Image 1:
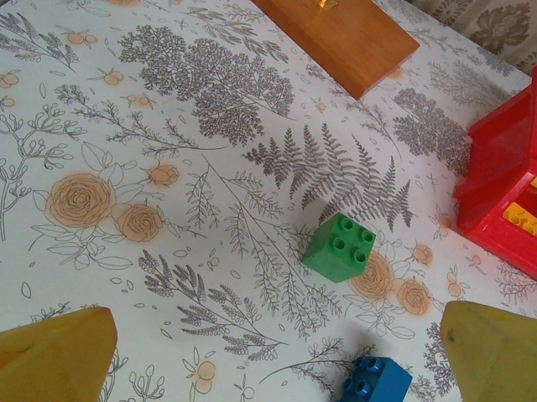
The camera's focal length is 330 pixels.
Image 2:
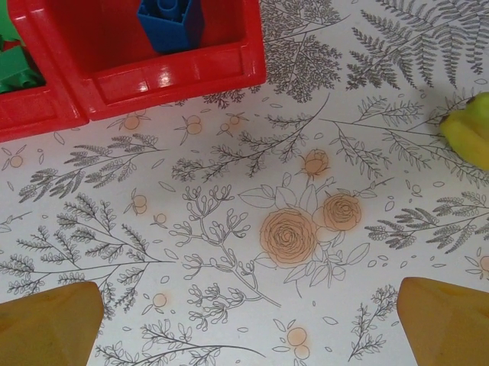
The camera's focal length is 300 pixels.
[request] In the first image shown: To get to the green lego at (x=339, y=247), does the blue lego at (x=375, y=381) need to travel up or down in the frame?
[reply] Up.
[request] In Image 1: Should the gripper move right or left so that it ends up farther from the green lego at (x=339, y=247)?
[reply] Left.
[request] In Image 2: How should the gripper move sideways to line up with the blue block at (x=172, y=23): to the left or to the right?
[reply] Left.
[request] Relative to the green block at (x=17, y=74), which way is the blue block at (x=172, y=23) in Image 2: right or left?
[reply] Right.
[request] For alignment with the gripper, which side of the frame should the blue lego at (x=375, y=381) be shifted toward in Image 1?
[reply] Left.
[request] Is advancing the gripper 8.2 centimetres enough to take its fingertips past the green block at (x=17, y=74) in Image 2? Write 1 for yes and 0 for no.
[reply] 0
